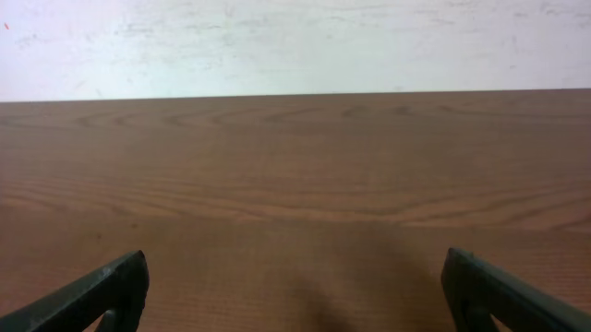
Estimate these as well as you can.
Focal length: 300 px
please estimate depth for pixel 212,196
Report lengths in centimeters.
37.3 cm

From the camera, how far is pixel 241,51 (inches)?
22.9 in

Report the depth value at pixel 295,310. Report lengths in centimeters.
24.8 cm

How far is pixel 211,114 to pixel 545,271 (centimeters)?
51.9 cm

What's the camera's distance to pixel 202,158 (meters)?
0.449 m

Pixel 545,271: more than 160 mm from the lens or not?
yep

